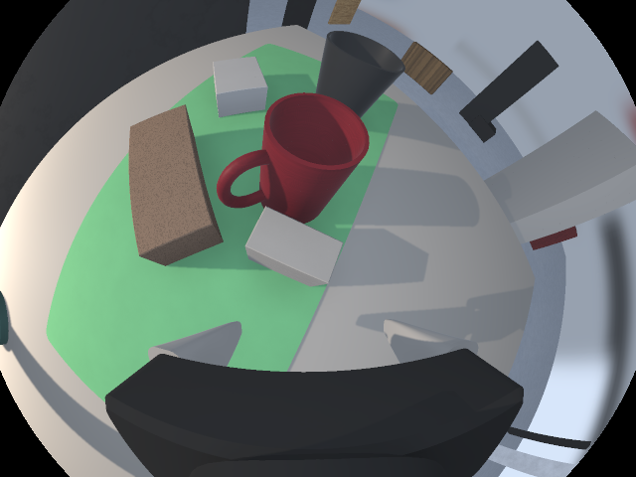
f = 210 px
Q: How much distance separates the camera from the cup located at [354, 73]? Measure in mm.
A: The depth is 161 mm.
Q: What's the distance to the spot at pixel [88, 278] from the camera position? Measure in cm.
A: Approximately 12.6 cm.
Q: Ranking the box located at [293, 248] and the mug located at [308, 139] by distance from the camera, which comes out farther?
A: The mug is farther.
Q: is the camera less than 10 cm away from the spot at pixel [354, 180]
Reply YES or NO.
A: NO
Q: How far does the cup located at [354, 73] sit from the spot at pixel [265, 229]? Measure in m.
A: My estimate is 0.169 m.
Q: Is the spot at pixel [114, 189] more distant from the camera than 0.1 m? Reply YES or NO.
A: YES
